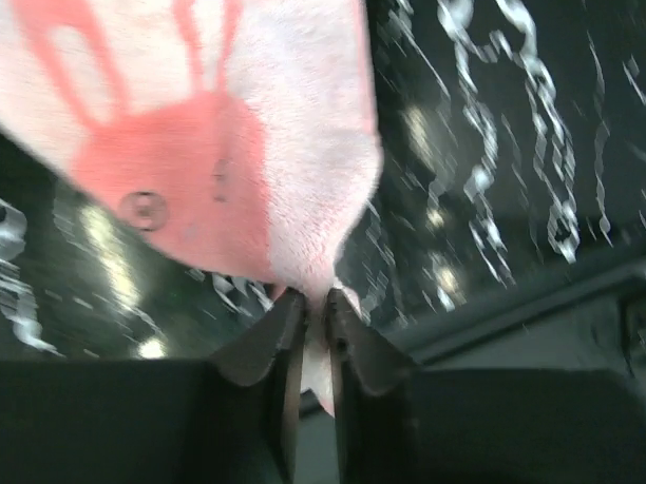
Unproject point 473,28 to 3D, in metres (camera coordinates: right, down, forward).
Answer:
(0.095, -0.135, 0.261)

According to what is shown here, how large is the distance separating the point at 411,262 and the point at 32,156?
0.225 meters

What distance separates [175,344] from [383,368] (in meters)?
0.194

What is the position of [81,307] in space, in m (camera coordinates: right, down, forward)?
(-0.133, 0.036, 0.224)

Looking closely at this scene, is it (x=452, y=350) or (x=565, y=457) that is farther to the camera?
(x=452, y=350)

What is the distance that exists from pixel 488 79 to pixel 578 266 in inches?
6.26

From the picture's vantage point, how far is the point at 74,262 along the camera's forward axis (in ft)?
0.722

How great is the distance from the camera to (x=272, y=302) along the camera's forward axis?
0.252m

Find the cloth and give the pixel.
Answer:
[193,128]

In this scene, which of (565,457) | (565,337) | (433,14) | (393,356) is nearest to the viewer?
(565,457)

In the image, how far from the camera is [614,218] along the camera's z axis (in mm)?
316

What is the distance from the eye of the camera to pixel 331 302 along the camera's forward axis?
0.422 ft

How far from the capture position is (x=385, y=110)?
0.254 metres

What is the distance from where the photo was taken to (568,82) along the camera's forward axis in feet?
0.939

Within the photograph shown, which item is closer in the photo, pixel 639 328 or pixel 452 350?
pixel 452 350

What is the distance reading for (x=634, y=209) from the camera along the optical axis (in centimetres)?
32.0

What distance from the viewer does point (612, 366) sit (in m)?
0.333

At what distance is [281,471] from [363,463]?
0.025m
